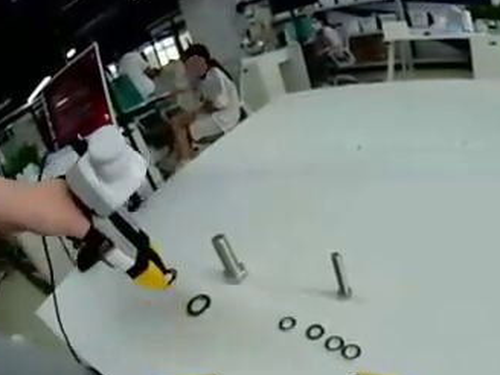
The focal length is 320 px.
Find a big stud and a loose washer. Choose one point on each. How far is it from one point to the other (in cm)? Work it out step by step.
Big stud: pixel (229, 258), depth: about 40.4 cm
Loose washer: pixel (198, 305), depth: about 40.4 cm
Gap in the image plane: about 7.4 cm
Depth gap = 40.4 - 40.4 = 0.0 cm
Straight-line distance = sqrt(gap in the image plane^2 + depth gap^2) = sqrt(7.4^2 + 0.0^2) = 7.4 cm
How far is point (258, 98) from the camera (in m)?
3.398
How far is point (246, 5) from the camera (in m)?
4.167
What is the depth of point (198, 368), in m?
0.324
